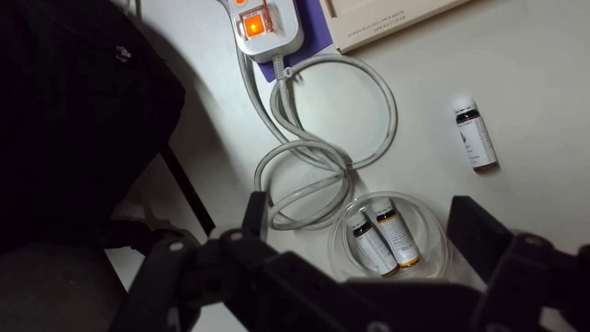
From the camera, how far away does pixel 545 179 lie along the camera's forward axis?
1.189 feet

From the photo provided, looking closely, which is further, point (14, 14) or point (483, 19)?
point (483, 19)

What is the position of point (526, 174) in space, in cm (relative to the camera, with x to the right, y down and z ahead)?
(24.8, 0.7, 36.7)

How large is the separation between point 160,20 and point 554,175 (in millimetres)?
509

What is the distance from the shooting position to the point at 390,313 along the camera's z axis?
80 mm

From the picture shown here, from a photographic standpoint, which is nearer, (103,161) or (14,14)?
(14,14)

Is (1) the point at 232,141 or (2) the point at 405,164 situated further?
(1) the point at 232,141

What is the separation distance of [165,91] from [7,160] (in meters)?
0.171

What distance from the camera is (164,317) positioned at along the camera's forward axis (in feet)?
0.263

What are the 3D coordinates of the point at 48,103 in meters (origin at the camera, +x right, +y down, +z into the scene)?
(-0.214, -0.055, 0.292)

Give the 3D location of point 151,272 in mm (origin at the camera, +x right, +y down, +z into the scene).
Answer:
(-41, 29, 95)

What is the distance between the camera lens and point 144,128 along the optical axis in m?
0.388

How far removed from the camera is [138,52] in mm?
375

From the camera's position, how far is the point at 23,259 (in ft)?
1.326

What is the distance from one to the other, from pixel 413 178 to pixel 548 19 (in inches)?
8.42

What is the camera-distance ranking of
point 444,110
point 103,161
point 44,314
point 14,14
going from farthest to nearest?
1. point 44,314
2. point 444,110
3. point 103,161
4. point 14,14

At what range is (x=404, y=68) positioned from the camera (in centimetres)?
38.8

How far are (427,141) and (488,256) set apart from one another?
277mm

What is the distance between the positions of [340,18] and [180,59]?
21.7 centimetres

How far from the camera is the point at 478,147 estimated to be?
35.5 cm

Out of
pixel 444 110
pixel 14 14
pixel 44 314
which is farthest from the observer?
pixel 44 314

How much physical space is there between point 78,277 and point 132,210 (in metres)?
0.108

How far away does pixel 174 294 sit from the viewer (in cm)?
8.8
